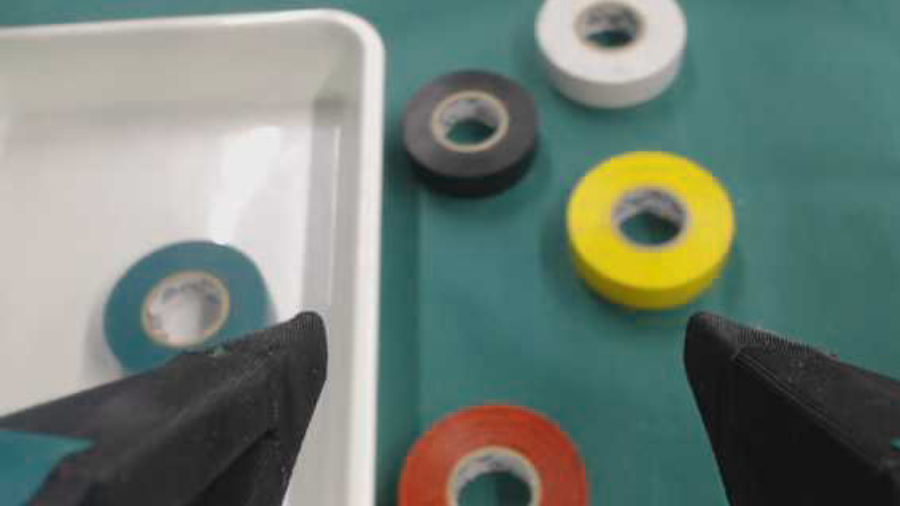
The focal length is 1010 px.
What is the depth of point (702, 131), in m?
0.51
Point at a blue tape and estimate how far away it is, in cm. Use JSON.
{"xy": [139, 352], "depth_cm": 43.5}
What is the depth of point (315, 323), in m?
0.16
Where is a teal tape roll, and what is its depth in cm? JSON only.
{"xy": [188, 296], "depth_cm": 46.1}
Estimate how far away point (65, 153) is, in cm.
51.5
